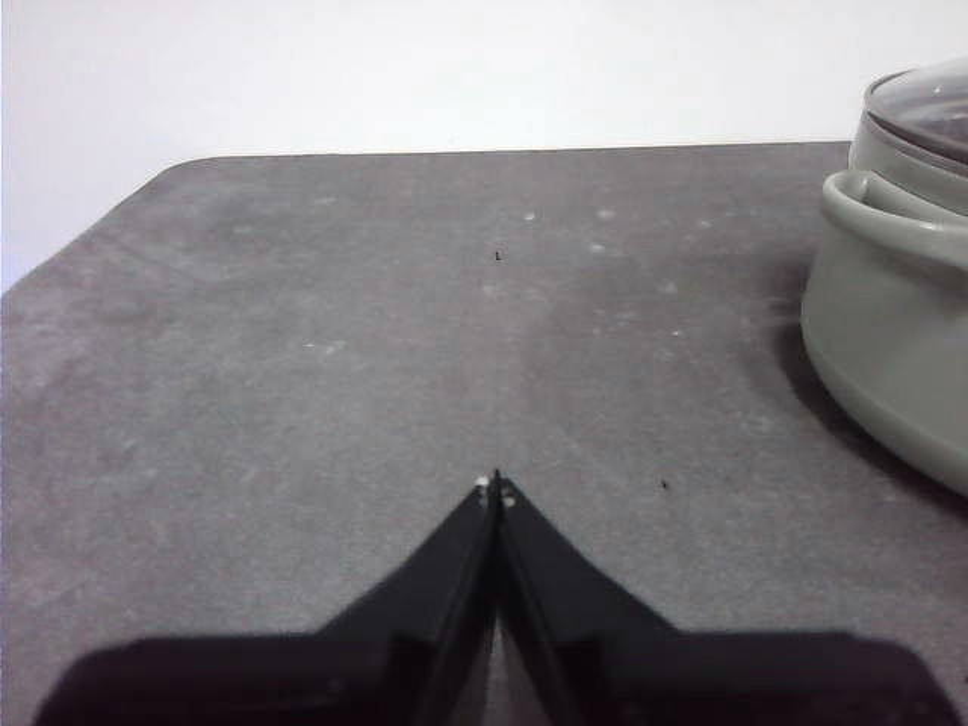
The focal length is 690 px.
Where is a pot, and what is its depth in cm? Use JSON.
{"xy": [885, 301], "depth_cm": 27.5}
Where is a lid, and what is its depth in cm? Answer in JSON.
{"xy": [912, 94], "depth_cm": 32.6}
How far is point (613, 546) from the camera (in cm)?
27.4
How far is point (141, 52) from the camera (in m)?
0.662
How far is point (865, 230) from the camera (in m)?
0.243
